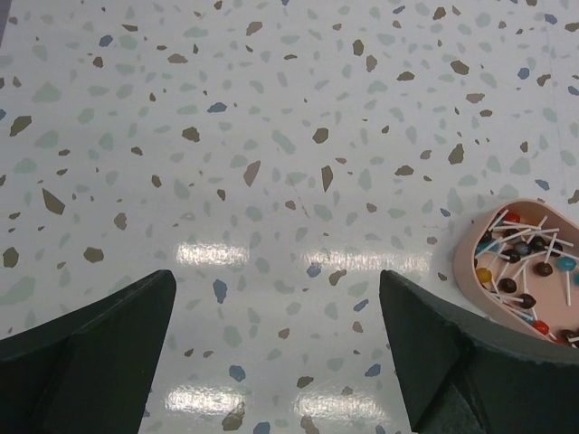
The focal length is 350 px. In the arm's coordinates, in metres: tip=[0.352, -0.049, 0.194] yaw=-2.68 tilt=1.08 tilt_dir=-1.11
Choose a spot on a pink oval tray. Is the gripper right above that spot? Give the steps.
Pink oval tray: at (547, 289)
Where the gripper would land: (282, 293)
Error right in the picture ≈ 0.248 m
Error up in the picture ≈ 0.004 m
Picture right, in the arm's axes = (cos(yaw), sin(yaw)) = (cos(-2.68), sin(-2.68)) = (-0.895, -0.445)
Picture up, in the arm's axes = (-sin(yaw), cos(yaw)) = (0.445, -0.895)
Move = error right · picture right + error up · picture up = 0.248 · (-0.895, -0.445) + 0.004 · (0.445, -0.895) = (-0.220, -0.114) m
Goal = tip + move = (0.352, -0.049) + (-0.220, -0.114) = (0.132, -0.163) m
Distance to move = √((-0.220)² + (-0.114)²) = 0.248 m
Lined up (within 0.02 m)? 0.248 ≥ 0.02, so no
